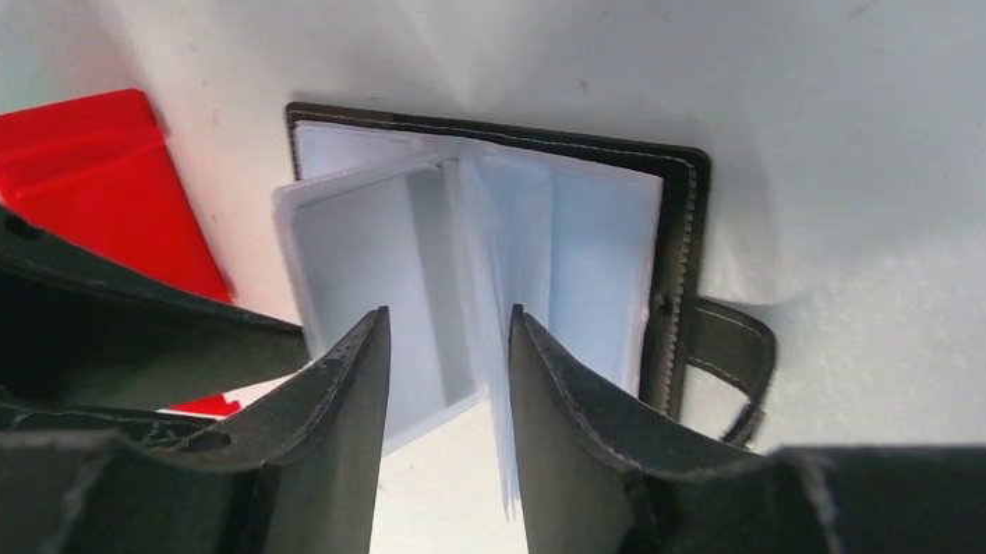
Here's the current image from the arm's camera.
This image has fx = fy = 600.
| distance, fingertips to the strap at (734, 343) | 7.7cm |
